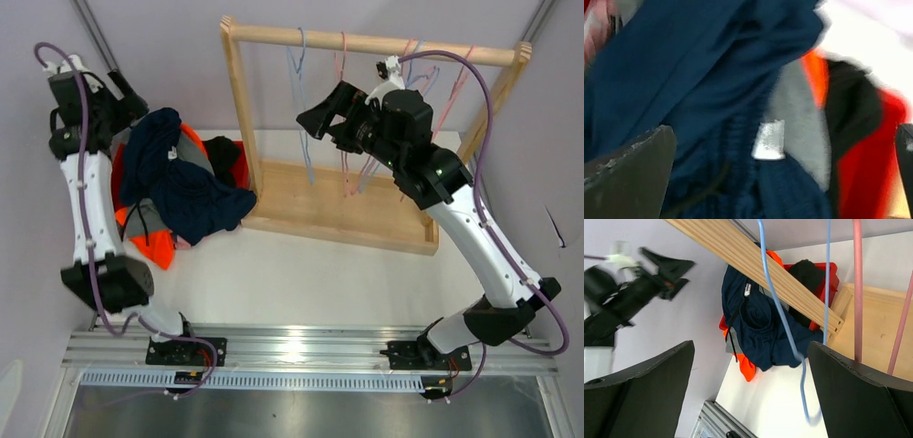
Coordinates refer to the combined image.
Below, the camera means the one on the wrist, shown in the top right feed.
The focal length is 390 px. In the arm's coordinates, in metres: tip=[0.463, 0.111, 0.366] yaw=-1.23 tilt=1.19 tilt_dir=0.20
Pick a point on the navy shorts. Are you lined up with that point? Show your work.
Navy shorts: pixel (736, 95)
Spot straight below the gripper: (710, 166)
Error right in the picture ≈ 0.013 m
Error up in the picture ≈ 0.052 m
Picture right, in the arm's axes = (cos(yaw), sin(yaw)) = (cos(-1.23), sin(-1.23)) = (0.334, -0.942)
Picture up, in the arm's axes = (-sin(yaw), cos(yaw)) = (0.942, 0.334)
Move = error right · picture right + error up · picture up = 0.013 · (0.334, -0.942) + 0.052 · (0.942, 0.334) = (0.053, 0.005) m
New position = tip + move = (0.463, 0.111) + (0.053, 0.005) = (0.516, 0.116) m
Distance to move = √(0.053² + 0.005²) = 0.053 m
Lined up (within 0.02 m)? 0.053 ≥ 0.02, so no
